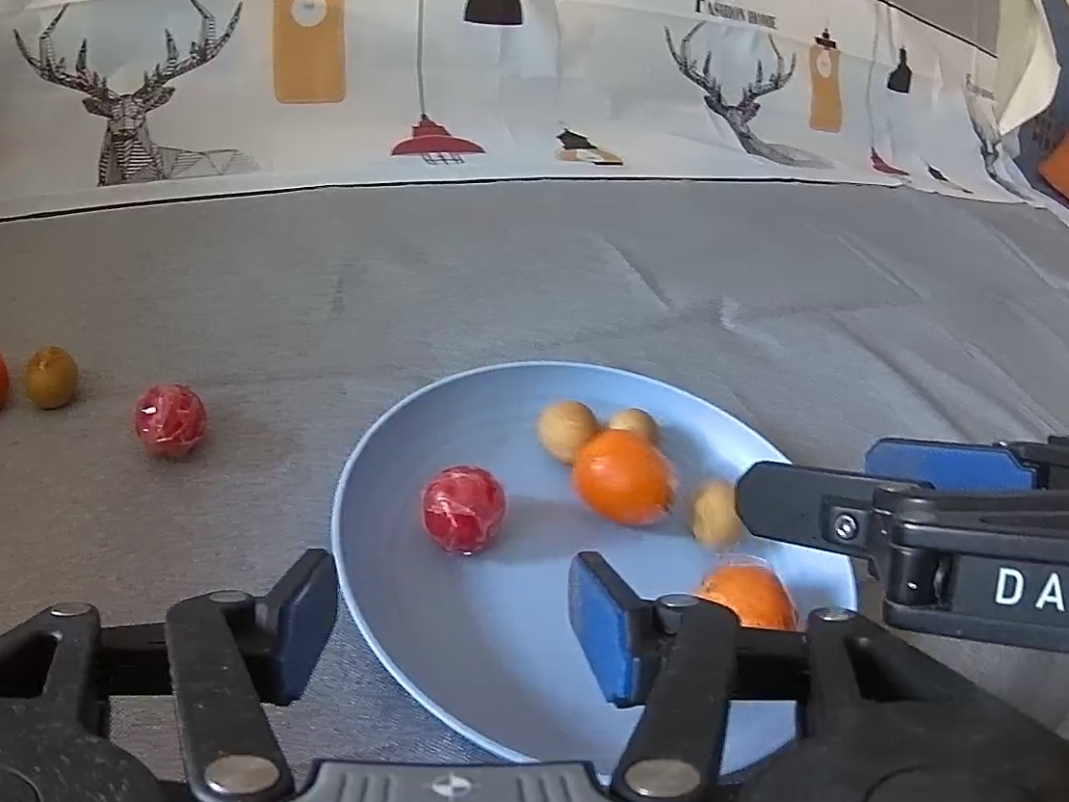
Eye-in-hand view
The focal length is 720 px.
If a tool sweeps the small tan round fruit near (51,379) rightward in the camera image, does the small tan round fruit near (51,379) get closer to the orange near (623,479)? yes
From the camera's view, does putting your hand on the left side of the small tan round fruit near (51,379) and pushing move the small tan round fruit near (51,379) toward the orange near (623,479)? yes
